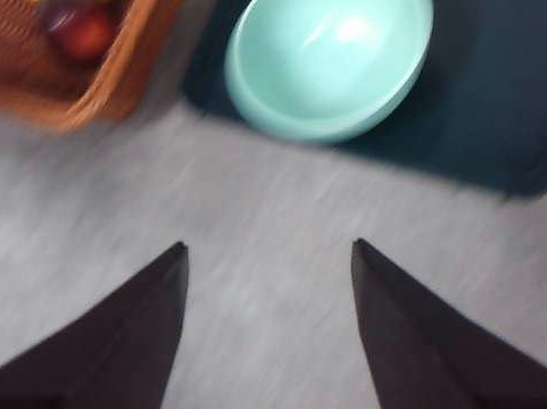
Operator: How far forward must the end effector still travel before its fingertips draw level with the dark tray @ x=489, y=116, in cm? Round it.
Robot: 19
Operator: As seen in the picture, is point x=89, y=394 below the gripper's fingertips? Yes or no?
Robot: Yes
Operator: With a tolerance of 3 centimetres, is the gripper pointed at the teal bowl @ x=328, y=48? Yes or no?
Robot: No
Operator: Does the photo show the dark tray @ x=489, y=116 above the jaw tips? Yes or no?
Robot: Yes
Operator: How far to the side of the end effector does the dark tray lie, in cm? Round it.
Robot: right: 13
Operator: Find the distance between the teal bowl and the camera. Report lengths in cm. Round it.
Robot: 37
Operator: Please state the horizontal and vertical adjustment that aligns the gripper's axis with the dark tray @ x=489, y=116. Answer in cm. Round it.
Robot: right: 13, down: 3
